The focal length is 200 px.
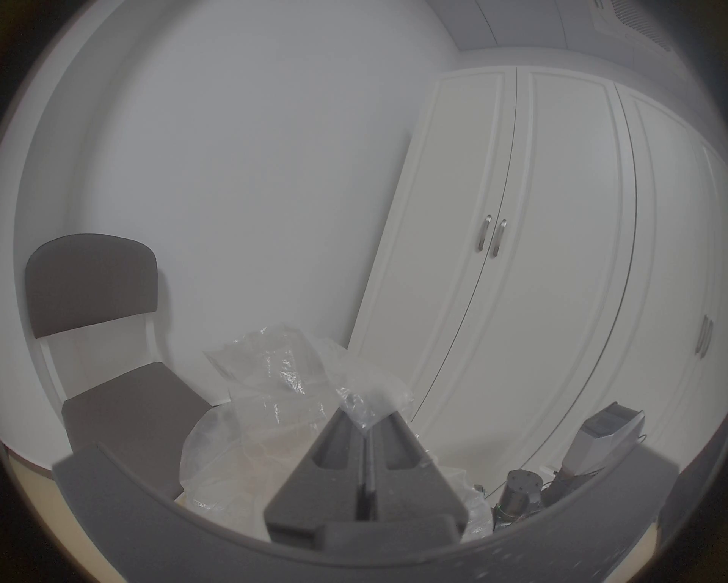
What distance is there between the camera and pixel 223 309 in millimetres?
607

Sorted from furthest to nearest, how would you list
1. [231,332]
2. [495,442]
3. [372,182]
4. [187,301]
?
[372,182]
[231,332]
[187,301]
[495,442]

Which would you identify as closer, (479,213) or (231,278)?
(479,213)

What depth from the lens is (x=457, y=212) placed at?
551 mm

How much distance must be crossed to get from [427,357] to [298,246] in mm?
629

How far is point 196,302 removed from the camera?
53.3 cm

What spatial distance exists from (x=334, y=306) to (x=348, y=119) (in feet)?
2.870

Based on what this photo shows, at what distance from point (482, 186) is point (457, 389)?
2.055ft

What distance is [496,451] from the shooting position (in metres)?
0.425

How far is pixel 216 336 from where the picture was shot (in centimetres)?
61.7

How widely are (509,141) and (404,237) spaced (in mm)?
481

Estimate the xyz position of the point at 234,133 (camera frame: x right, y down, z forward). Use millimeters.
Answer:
(-390, -479, 421)

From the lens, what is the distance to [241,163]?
47.9 cm

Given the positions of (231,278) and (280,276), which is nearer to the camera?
(231,278)

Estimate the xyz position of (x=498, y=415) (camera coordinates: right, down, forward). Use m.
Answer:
(0.396, 0.362, 0.441)

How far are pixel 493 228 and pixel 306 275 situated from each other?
2.337 feet

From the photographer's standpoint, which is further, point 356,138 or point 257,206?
point 356,138

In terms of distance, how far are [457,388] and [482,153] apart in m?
0.747

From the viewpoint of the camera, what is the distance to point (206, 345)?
595 millimetres

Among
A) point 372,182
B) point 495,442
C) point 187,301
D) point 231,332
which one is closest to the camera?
point 495,442

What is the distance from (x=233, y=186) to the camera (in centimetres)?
49.4

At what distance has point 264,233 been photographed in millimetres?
628

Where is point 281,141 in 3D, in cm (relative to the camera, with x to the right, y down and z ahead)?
(-27.7, -50.9, 52.9)
